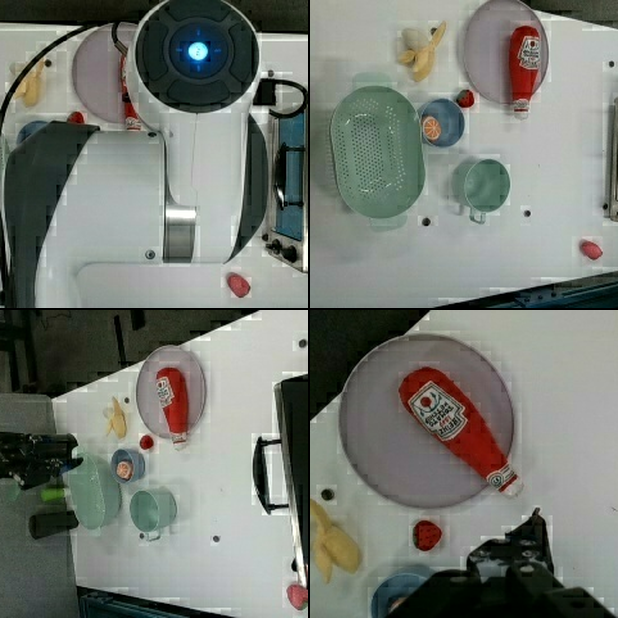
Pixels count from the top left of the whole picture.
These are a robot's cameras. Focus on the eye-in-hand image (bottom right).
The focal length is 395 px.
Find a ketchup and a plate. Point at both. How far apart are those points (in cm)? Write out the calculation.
Ketchup: at (456, 431), depth ≈ 52.9 cm
Plate: at (372, 450), depth ≈ 56.2 cm
Gap across the image ≈ 12.7 cm
Depth gap = 56.2 − 52.9 = 3.3 cm
Straight-line distance = √(gap across the image² + depth gap²) = √(12.7² + 3.3²) = 13.1 cm
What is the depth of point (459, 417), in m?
0.529
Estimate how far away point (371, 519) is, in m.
0.568
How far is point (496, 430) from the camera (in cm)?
56.8
